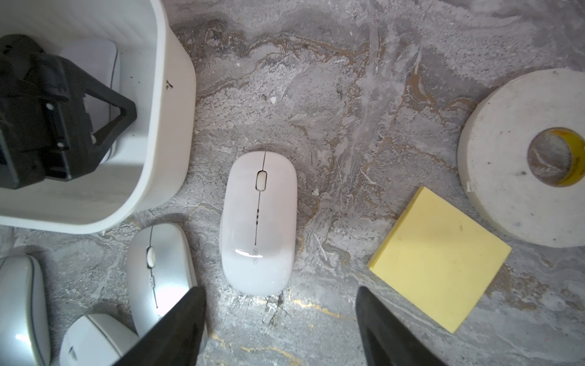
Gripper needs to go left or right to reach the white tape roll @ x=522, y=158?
The white tape roll @ x=522, y=158? right.
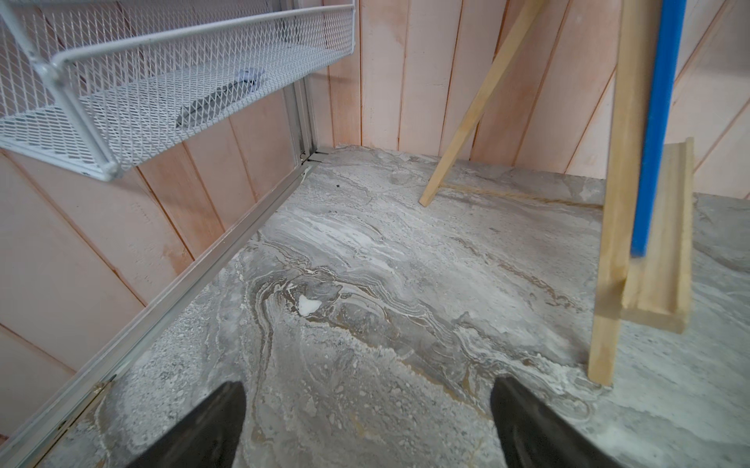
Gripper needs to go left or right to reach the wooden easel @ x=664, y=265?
The wooden easel @ x=664, y=265? right.
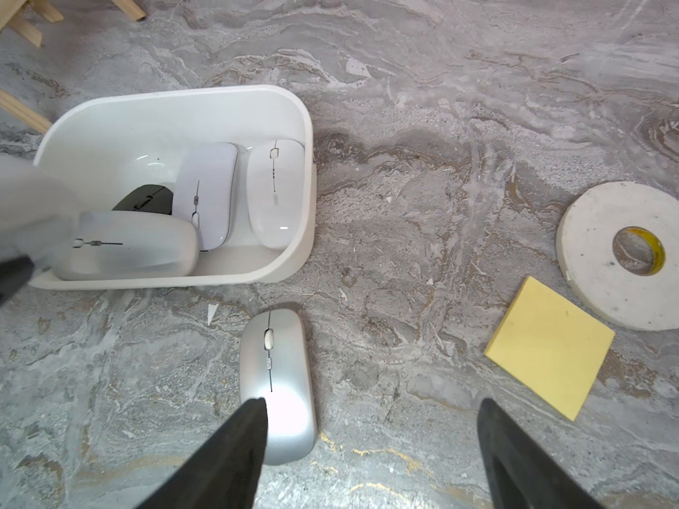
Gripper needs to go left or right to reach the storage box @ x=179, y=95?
The storage box @ x=179, y=95? left.
